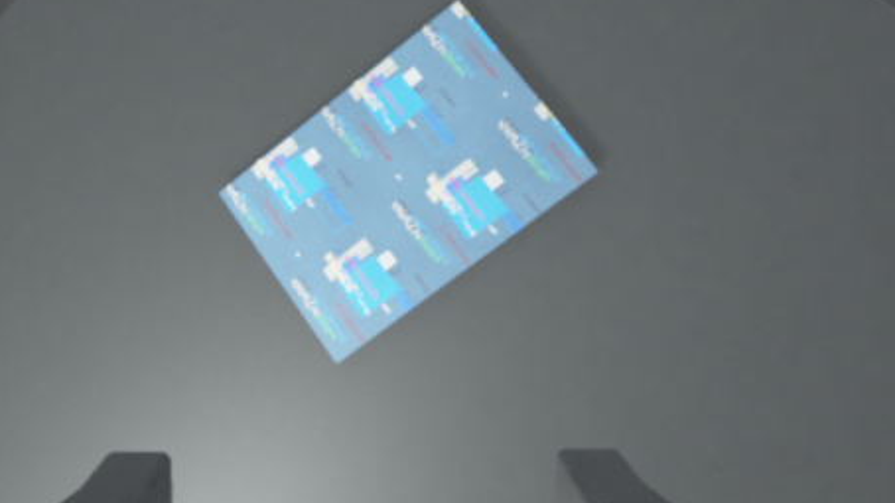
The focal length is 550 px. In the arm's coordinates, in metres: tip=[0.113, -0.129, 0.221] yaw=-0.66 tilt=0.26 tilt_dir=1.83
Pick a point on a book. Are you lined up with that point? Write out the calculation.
Book: pixel (405, 182)
Spot straight below the gripper: (448, 290)
Gap right in the picture ≈ -0.027 m
Gap up in the picture ≈ 0.071 m
Picture right, in the arm's axes = (cos(yaw), sin(yaw)) = (cos(-0.66), sin(-0.66)) = (0.790, -0.613)
Picture up, in the arm's axes = (-sin(yaw), cos(yaw)) = (0.613, 0.790)
Move = gap right × picture right + gap up × picture up = -0.027 × (0.790, -0.613) + 0.071 × (0.613, 0.790) = (0.022, 0.073) m
Target = tip + move = (0.113, -0.129) + (0.022, 0.073) = (0.135, -0.056) m
Length of the move = √(0.022² + 0.073²) = 0.076 m
Lined up (within 0.02 m)? 0.076 ≥ 0.02, so no
